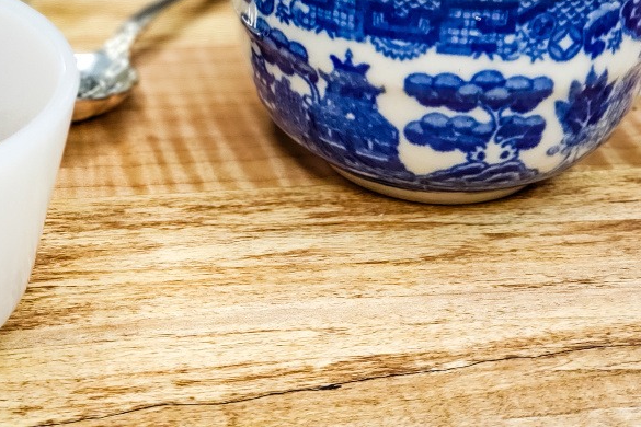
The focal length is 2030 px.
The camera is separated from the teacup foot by 398 millimetres.
